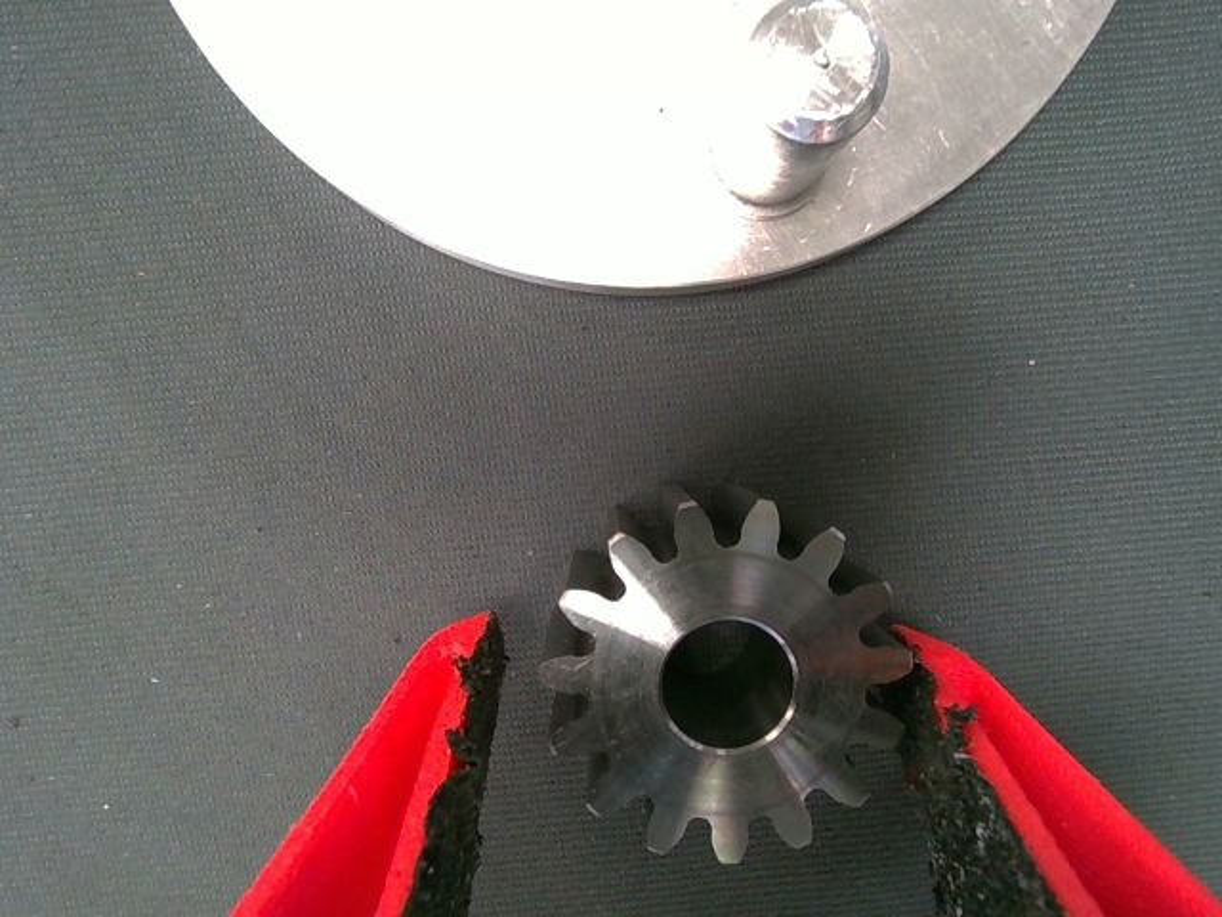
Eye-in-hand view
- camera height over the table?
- 10.5 centimetres
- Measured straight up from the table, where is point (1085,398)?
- 0.0 centimetres
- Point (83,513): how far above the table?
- 0.0 centimetres
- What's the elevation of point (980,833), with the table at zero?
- 3.8 centimetres
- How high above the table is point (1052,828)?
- 4.2 centimetres
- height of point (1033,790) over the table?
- 3.8 centimetres
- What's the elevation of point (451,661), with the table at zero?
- 2.0 centimetres
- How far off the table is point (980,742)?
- 3.3 centimetres
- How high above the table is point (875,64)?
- 3.2 centimetres
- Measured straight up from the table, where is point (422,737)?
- 3.1 centimetres
